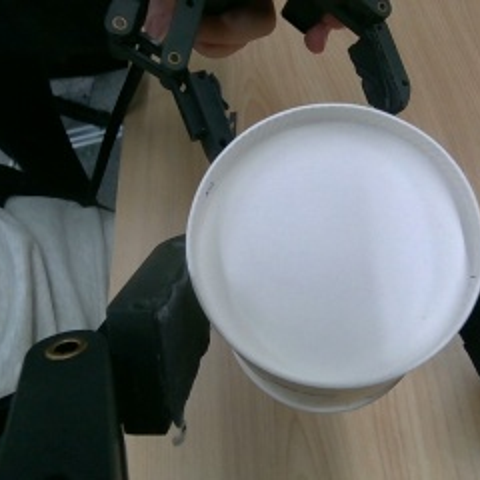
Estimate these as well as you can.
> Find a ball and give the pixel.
Not visible
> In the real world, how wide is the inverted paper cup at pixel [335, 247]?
5.6 cm
